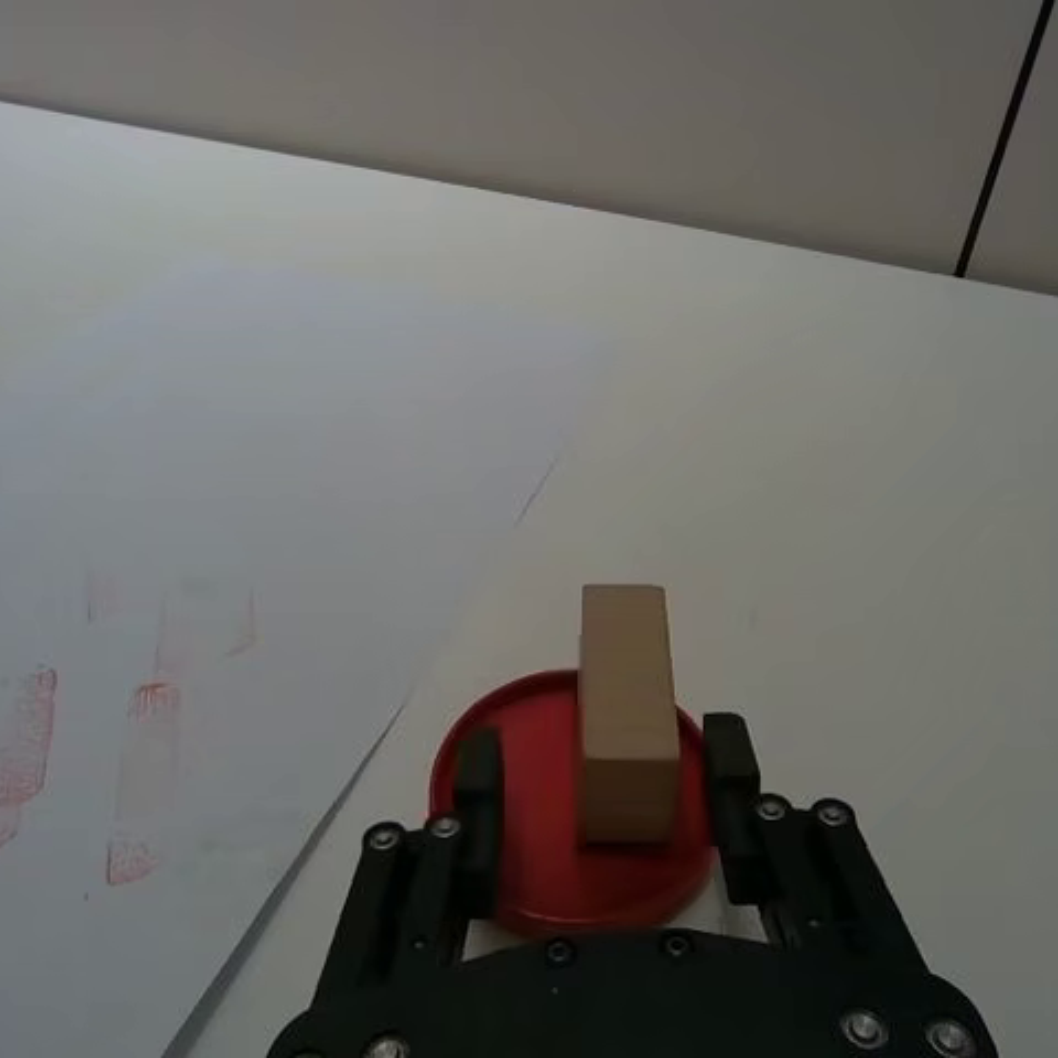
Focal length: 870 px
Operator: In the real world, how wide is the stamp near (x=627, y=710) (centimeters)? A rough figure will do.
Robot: 2 centimeters.
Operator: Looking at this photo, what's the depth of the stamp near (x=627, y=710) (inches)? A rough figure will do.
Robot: 7 inches.
